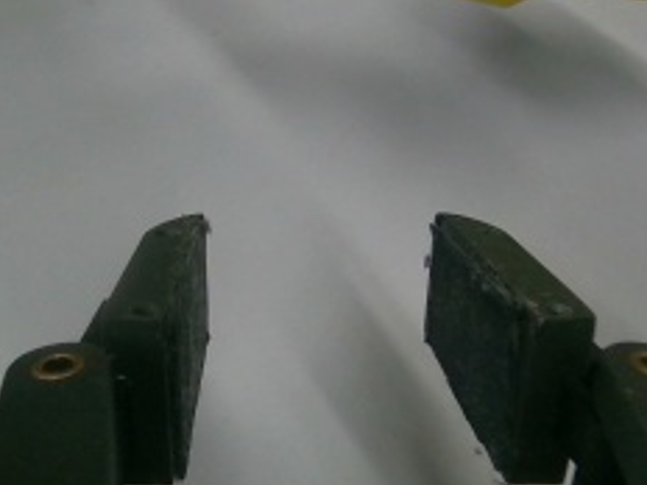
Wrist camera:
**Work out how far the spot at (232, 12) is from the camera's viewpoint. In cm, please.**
20.3

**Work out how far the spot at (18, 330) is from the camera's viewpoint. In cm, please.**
15.0

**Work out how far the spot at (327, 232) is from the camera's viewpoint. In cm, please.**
15.4

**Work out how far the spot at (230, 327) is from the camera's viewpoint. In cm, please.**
14.4

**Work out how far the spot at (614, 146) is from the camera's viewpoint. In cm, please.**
15.8

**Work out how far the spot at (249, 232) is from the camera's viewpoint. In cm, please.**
15.7

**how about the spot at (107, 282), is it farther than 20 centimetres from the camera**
No

